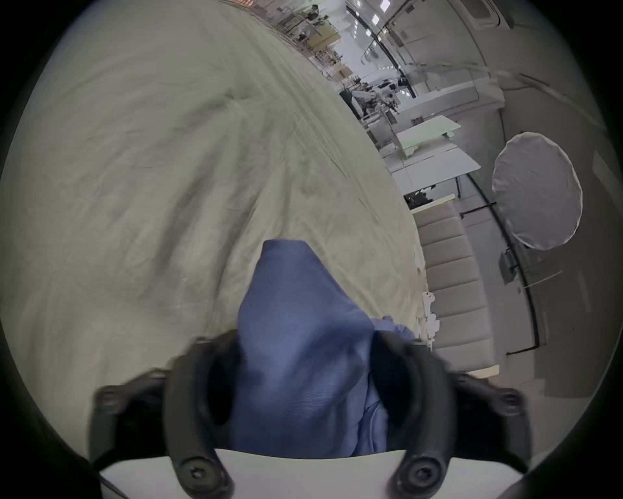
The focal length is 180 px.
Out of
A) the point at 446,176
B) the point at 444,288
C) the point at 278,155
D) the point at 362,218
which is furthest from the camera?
the point at 446,176

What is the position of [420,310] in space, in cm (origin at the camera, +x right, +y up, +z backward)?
(41.4, -22.8, -60.5)

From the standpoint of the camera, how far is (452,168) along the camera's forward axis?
2220 millimetres

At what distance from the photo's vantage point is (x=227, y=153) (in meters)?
0.111

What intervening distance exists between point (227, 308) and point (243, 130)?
0.139 m

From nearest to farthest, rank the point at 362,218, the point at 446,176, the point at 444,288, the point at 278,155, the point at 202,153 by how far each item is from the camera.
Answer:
the point at 202,153
the point at 278,155
the point at 362,218
the point at 444,288
the point at 446,176

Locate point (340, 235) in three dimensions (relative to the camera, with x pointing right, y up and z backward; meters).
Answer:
(0.034, 0.018, -0.215)

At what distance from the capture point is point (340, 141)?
13.50 inches

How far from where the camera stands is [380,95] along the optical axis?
2.594 m

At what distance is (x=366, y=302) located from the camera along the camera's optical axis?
0.227 metres

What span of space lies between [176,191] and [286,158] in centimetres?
11.7

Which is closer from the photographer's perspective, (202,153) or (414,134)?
(202,153)

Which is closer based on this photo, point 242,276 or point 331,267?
point 242,276

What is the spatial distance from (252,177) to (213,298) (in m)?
0.088

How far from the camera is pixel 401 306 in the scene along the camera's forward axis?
1.237ft

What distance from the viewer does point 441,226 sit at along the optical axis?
1.046 metres

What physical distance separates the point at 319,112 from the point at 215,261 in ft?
1.189

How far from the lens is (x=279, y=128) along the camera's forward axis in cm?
17.3

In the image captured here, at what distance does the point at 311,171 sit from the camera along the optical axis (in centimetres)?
19.9

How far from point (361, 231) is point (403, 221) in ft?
1.927

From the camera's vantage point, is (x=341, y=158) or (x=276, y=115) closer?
(x=276, y=115)

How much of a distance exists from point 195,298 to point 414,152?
4364 mm

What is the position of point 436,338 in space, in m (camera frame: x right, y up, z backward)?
(0.668, -0.471, -0.772)
